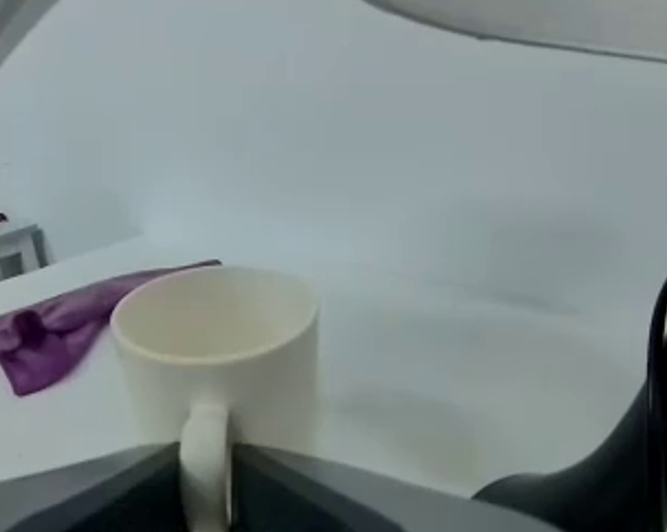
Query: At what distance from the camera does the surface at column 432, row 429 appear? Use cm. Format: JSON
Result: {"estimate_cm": 18.3}
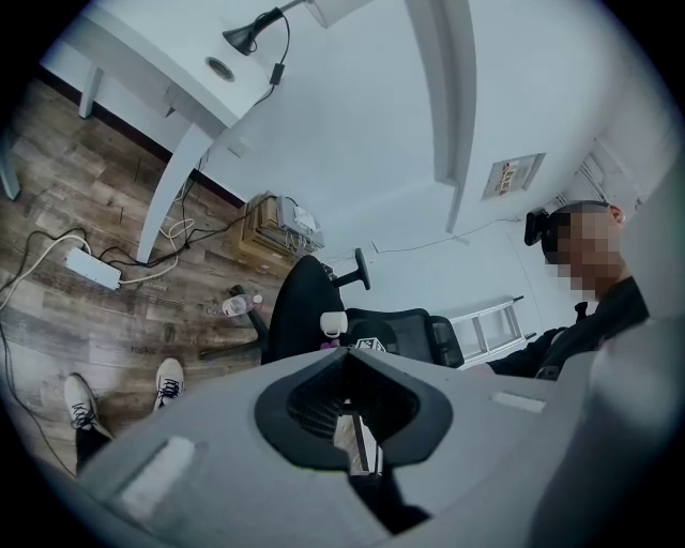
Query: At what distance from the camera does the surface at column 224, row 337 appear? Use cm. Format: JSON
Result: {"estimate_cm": 65.8}
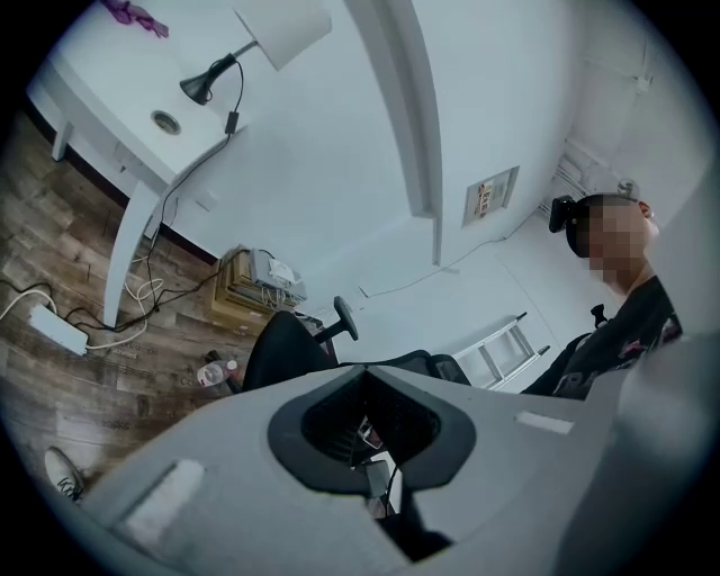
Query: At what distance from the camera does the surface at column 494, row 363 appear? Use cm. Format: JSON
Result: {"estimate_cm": 101.8}
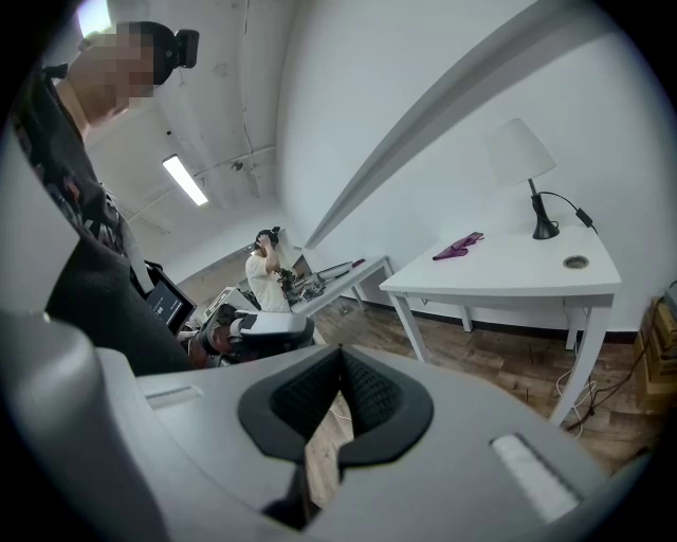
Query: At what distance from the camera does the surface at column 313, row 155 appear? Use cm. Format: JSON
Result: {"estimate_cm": 143.6}
